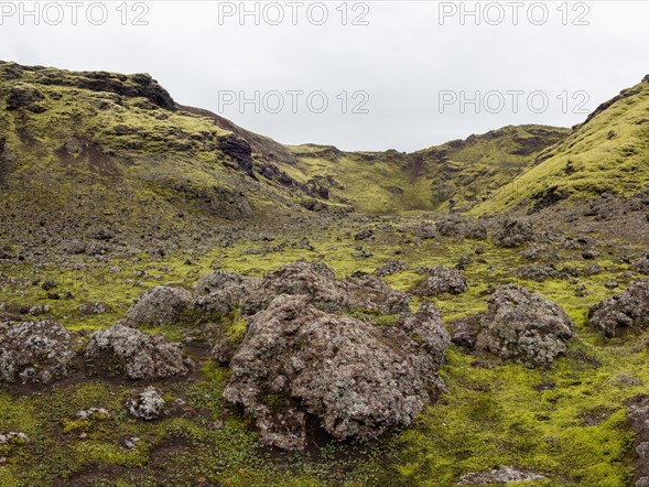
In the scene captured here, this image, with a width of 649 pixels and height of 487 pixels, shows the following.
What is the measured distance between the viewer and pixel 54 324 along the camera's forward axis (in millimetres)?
25089

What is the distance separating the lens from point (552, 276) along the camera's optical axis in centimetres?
5002

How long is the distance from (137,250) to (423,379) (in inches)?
2550

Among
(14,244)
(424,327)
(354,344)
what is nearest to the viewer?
(354,344)

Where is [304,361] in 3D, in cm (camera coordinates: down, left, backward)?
(573, 96, -2106)

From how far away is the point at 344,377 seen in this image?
65.3 ft

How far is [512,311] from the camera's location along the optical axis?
27.9 metres

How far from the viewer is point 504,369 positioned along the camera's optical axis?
25.4 meters

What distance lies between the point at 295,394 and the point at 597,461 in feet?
39.8

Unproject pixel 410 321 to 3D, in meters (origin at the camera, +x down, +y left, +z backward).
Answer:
(4.77, -5.27, -26.71)

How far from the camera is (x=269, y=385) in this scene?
21.0m

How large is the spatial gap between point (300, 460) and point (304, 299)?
933 centimetres

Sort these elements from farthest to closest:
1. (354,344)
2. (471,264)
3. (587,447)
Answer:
(471,264) → (354,344) → (587,447)

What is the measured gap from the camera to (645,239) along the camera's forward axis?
65.0 meters

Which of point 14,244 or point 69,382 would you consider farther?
point 14,244

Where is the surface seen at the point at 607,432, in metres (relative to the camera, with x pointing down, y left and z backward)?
(7.63, -11.42, -17.55)

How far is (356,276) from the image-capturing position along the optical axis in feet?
175

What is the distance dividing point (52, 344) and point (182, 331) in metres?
9.98

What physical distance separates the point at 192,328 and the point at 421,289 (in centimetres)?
2516

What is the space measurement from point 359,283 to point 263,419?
60.5ft

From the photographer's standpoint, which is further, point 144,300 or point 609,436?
point 144,300

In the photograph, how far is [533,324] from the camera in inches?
1068

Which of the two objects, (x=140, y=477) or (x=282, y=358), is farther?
(x=282, y=358)
